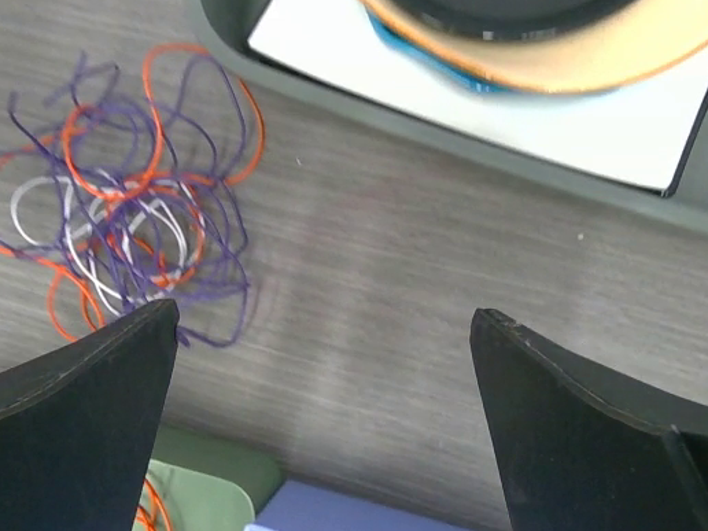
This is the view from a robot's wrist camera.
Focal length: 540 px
point (509,356) depth (from camera): 12.0 centimeters
point (376,87)/point (548,45) farther from lens: point (376,87)
viewer distance to point (24,528): 7.6 centimeters
farther object (point (607,409) | point (203,275)): point (203,275)
distance camera to point (124,218): 30.5 centimeters
dist point (124,218) to point (24,528): 25.3 centimeters
